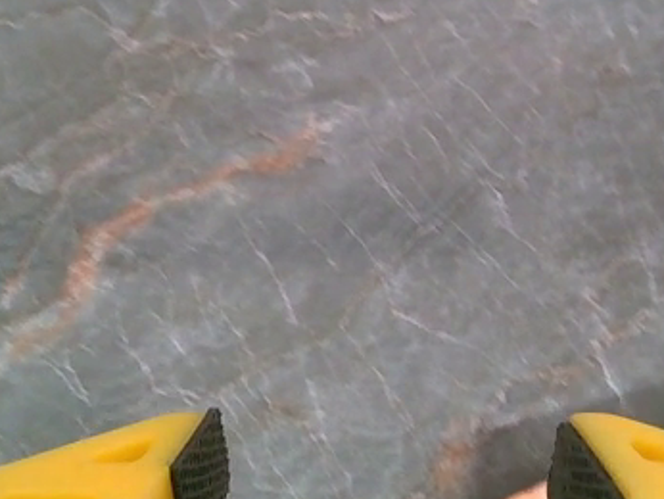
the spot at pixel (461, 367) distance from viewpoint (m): 0.226
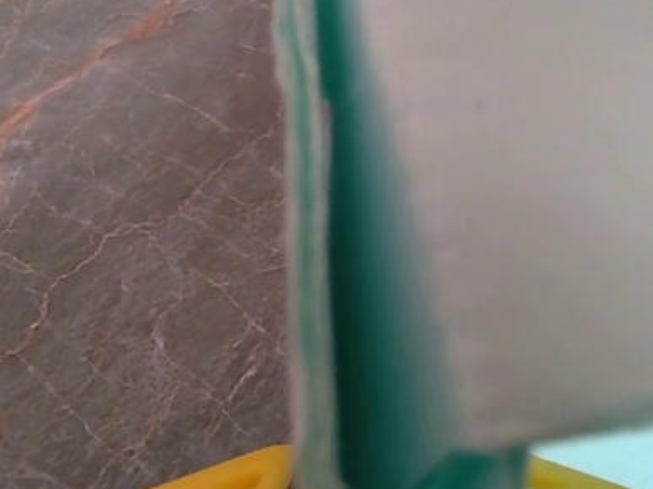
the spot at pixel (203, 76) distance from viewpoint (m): 0.181
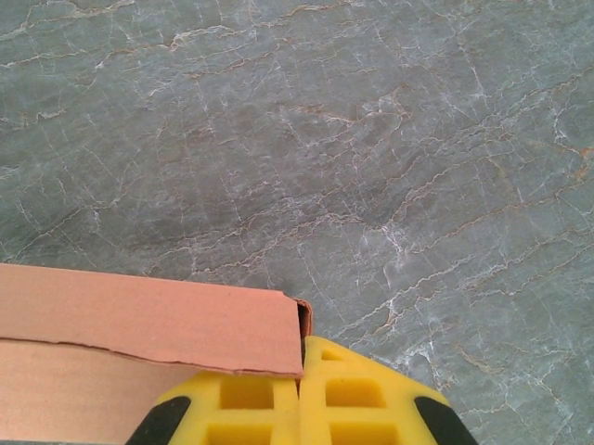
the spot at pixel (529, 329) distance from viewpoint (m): 0.215
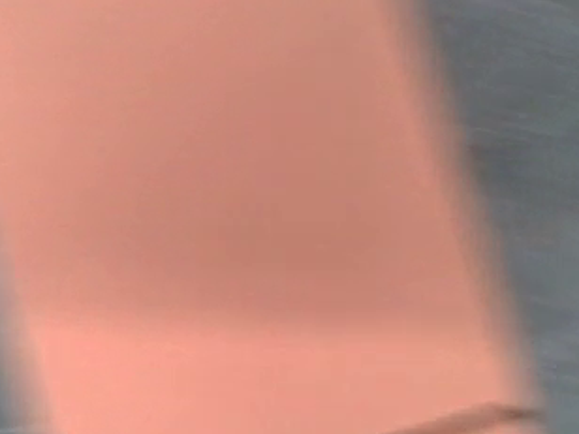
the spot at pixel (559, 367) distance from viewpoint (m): 0.202
